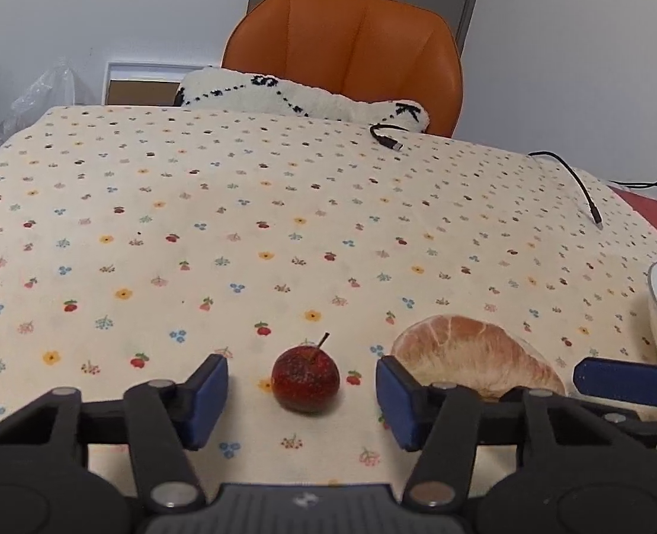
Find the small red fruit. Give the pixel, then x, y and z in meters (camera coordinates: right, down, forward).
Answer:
(307, 379), at (-0.007, 0.040, 0.154)

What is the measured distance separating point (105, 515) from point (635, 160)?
1.246 metres

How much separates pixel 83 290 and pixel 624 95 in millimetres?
1272

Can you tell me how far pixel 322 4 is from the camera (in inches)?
31.61

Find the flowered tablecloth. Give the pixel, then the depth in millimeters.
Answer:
(192, 232), 241 millimeters

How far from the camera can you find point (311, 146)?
1.274 ft

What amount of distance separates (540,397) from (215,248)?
0.609ft

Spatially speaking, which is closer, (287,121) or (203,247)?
(203,247)

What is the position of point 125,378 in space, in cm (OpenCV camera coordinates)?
(-7.8, 4.3, 15.3)

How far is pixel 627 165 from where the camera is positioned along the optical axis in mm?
948

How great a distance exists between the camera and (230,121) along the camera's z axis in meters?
0.401

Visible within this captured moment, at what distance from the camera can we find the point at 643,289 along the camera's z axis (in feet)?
1.040

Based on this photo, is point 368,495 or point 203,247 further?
point 203,247

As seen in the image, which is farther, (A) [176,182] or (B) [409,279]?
(A) [176,182]

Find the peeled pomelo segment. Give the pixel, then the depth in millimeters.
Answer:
[472,356], 185 millimeters

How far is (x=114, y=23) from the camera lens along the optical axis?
4.143 feet

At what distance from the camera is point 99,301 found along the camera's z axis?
0.181 meters

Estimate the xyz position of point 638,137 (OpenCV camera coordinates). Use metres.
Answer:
(0.814, -0.331, 0.901)

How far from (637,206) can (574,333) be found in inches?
17.72

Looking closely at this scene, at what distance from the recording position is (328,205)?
0.987 feet
